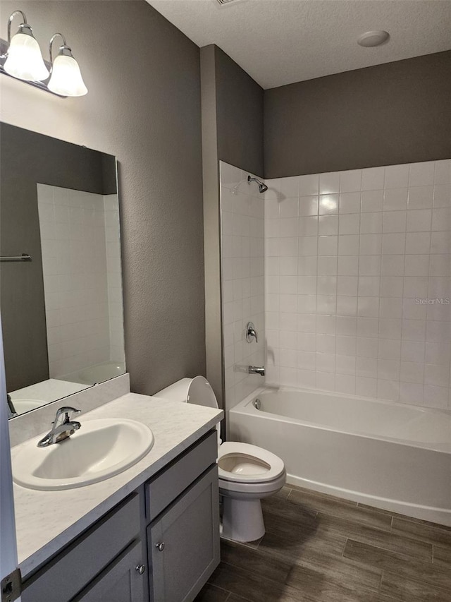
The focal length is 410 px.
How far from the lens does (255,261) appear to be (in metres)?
3.19

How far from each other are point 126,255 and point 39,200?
1.78 feet

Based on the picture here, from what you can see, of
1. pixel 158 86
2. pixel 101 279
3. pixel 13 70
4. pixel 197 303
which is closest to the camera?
pixel 13 70

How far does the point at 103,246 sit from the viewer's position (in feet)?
6.15

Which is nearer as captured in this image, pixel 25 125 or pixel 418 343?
pixel 25 125

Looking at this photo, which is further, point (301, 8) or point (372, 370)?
point (372, 370)

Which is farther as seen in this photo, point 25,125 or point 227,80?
point 227,80

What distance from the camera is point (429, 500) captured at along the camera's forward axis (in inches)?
91.7

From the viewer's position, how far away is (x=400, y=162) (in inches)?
113

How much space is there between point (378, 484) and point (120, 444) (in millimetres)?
1685

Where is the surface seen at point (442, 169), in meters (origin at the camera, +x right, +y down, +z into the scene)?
(1.46, -0.88, 2.73)

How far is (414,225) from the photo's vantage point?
9.31ft

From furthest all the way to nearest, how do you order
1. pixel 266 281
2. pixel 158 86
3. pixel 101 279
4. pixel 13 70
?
pixel 266 281
pixel 158 86
pixel 101 279
pixel 13 70

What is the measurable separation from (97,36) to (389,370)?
2722mm

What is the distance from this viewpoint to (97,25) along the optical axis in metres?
1.81

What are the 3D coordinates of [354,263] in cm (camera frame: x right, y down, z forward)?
(96, -28, 305)

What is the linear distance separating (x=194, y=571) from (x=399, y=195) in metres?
2.58

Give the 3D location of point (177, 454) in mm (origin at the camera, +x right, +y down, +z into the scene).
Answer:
(-174, 550, 1464)

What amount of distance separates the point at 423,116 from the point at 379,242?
2.89 feet

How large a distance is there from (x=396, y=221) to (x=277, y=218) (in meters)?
0.90

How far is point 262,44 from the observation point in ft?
8.32

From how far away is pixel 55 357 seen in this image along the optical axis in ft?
5.42

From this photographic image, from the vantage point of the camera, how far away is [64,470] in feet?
4.84
